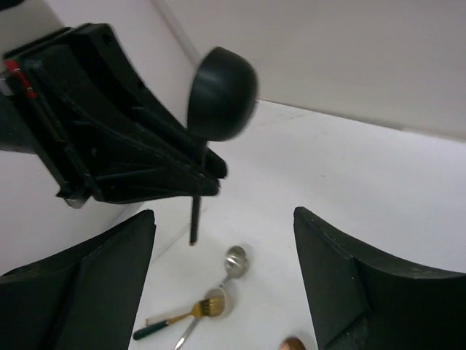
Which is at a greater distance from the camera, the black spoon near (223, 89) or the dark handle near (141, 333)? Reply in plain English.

The farther one is the dark handle.

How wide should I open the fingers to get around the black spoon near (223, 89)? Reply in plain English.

Probably around 0.032 metres.

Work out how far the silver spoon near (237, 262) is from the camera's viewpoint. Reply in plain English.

Around 0.462 metres.

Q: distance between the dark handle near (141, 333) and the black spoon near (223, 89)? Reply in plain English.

The distance is about 0.483 metres.

